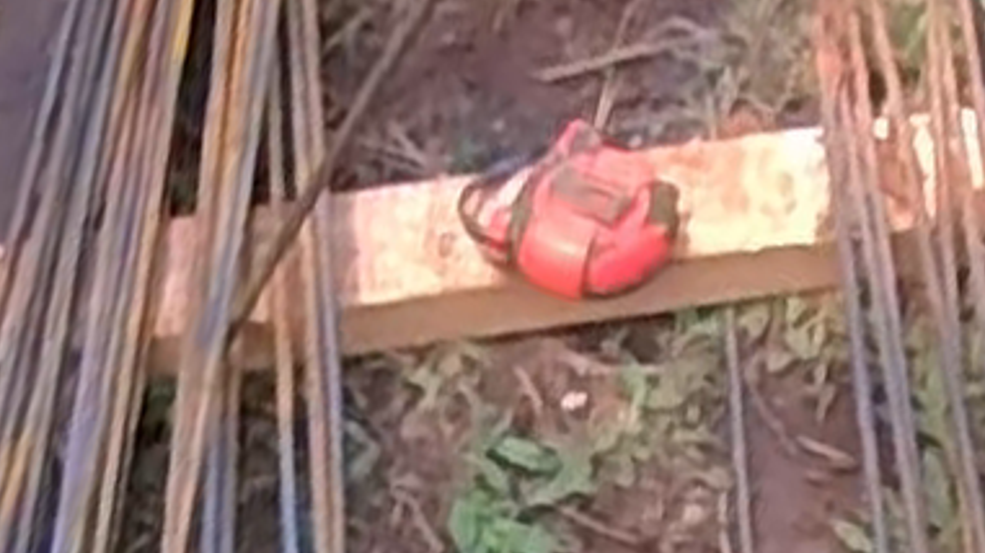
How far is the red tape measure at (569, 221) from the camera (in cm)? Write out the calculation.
Opposite edges: (509, 164), (636, 289)
Real span ≈ 6.7 cm
Span in pixels = sqrt((636 - 509)^2 + (289 - 164)^2) = 178 px
Focal length ≈ 1910 px
Distance from the camera = focal length * real span / span in pixels = 1910 * 6.7 / 178 = 71.9 cm
